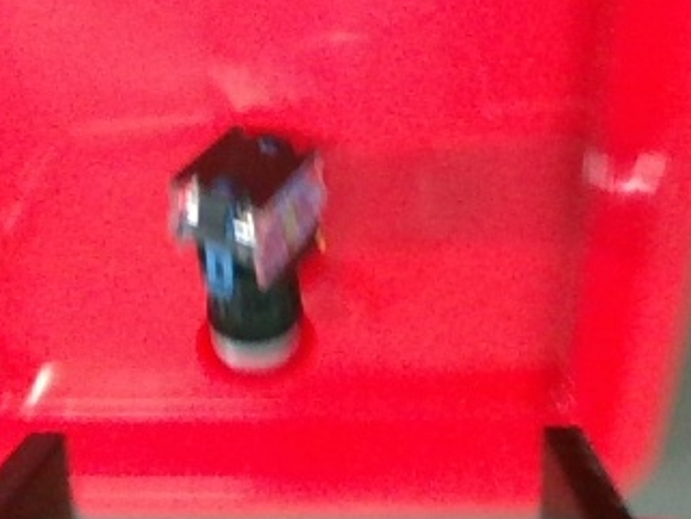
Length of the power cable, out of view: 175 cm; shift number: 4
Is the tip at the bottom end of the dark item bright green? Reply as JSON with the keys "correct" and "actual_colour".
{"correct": false, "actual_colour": "whitish grey"}
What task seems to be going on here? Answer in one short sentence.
A gripper seems to be reaching for a small item in a container, or has just put it there.
Say the depth of pixel column 270, row 261. (in cm) Return JSON.
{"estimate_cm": 22.2}
Let me know the depth of the spot at column 250, row 237. (in cm) Return JSON.
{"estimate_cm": 21.1}
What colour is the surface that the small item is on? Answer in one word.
Red
As seen in the photo, which lies farther from the camera: pixel column 177, row 130 or pixel column 392, row 466? Return JSON.
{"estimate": "pixel column 392, row 466"}
I'd like the distance from the camera to pixel column 181, row 393. (in cm) Return JSON.
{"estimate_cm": 31.5}
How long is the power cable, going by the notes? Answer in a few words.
175 cm
